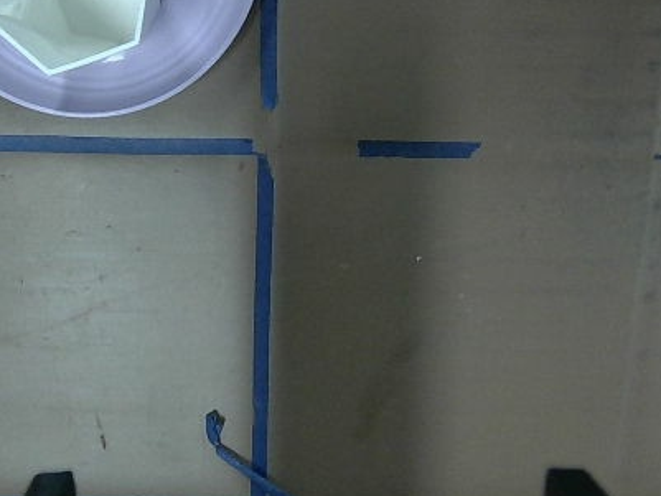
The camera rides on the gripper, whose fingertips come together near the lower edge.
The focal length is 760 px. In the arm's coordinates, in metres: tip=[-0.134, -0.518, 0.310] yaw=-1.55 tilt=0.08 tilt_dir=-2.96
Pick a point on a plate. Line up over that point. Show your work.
Plate: pixel (203, 4)
Spot straight below the gripper: (268, 203)
Offset right in the image ~ -0.037 m
Offset up in the image ~ 0.119 m
Image right, in the arm's axes = (cos(yaw), sin(yaw)) = (cos(-1.55), sin(-1.55)) = (0.021, -1.000)
Image up, in the arm's axes = (-sin(yaw), cos(yaw)) = (1.000, 0.021)
Move = offset right * image right + offset up * image up = -0.037 * (0.021, -1.000) + 0.119 * (1.000, 0.021) = (0.118, 0.039) m
Target = tip + move = (-0.134, -0.518) + (0.118, 0.039) = (-0.016, -0.479) m
Length of the move = sqrt(0.118**2 + 0.039**2) = 0.124 m
Lined up to begin with (within 0.02 m)? 0.124 >= 0.02, so no
